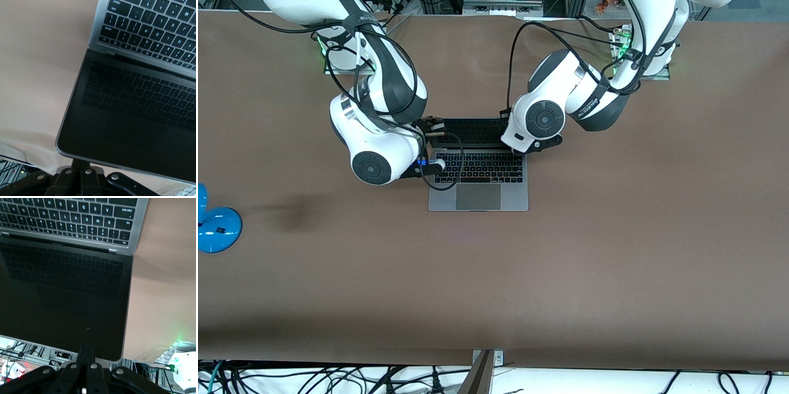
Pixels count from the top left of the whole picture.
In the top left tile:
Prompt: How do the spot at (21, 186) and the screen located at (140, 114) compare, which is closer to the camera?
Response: The spot at (21, 186)

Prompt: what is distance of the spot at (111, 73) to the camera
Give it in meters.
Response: About 0.226 m

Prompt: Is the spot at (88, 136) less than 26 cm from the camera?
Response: Yep

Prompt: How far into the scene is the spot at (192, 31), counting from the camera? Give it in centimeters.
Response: About 24.1 cm

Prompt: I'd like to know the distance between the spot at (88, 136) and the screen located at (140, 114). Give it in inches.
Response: About 2.8 in

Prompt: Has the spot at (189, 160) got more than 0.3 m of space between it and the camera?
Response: Nope

